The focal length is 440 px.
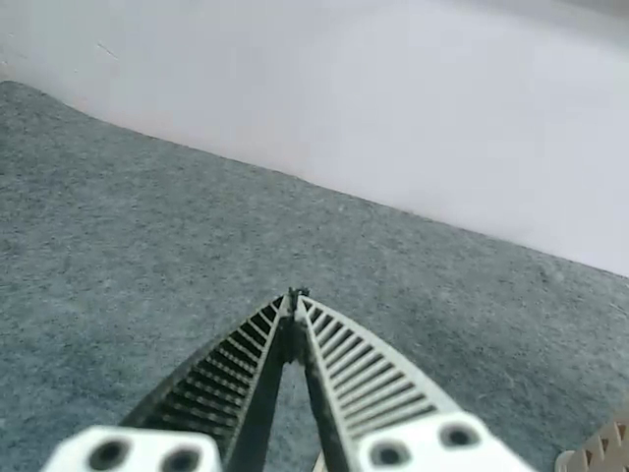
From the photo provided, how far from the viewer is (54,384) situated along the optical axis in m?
0.26

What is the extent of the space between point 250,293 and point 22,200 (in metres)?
0.21

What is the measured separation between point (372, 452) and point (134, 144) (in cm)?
48.5

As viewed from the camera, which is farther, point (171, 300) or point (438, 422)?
point (171, 300)

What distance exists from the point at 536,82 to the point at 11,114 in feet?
1.75

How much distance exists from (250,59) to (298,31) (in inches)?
2.27

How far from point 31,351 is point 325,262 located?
0.741 feet

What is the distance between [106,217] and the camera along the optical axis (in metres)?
0.38

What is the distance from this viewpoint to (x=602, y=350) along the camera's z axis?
1.244 feet

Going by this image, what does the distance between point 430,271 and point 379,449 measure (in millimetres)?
356

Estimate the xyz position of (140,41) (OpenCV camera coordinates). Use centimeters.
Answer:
(-18.3, -20.2, 46.5)

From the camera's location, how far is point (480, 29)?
379 millimetres

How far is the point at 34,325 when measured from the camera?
28.5 cm

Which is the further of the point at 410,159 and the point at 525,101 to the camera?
the point at 410,159

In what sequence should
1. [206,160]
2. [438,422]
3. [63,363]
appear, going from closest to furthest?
[438,422], [63,363], [206,160]

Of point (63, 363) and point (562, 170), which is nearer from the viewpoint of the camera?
point (63, 363)

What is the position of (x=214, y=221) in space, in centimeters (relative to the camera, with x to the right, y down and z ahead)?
(-9.3, -1.3, 41.0)

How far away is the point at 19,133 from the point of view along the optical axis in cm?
45.8

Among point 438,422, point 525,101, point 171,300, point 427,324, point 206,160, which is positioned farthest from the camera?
point 206,160

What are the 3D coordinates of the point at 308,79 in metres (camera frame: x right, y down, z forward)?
(-0.008, -0.155, 0.441)

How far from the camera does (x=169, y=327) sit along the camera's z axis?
30.5 centimetres

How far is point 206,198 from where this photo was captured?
437 mm

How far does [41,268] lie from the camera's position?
0.32 metres
